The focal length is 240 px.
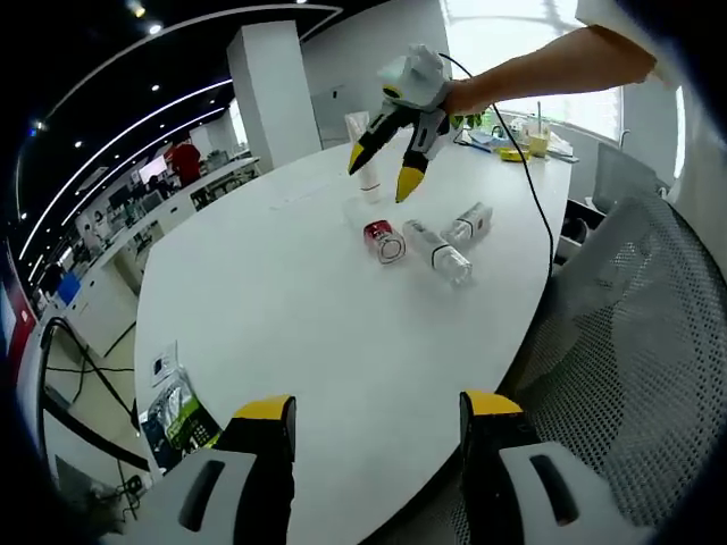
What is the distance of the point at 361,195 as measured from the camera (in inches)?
19.60

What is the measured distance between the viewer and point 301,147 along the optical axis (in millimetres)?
2583

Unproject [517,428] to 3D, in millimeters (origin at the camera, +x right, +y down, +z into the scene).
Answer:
(54, 54, 66)

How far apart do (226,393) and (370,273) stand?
221mm

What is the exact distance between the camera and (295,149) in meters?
2.543

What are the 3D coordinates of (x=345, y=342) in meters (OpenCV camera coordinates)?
(-0.027, 0.056, 0.228)

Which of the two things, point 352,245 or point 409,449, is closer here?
point 409,449

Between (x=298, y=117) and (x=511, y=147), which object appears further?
(x=298, y=117)

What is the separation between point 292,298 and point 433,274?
0.175 meters

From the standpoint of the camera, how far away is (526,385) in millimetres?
160

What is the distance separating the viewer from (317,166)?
812 millimetres

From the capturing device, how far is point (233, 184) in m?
2.879

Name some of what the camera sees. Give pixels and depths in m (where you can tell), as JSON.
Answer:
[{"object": "white tube", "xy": [369, 179], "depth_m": 0.418}, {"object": "clear plastic bottle", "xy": [471, 221]}, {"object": "red-capped jar", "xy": [384, 241], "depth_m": 0.301}, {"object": "white table", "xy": [284, 295], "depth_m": 0.292}]

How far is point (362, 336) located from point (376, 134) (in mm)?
269

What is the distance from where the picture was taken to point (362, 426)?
0.541 feet

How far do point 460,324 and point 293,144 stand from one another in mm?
3076

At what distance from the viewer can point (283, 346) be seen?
0.765ft

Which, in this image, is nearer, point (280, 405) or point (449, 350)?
point (280, 405)
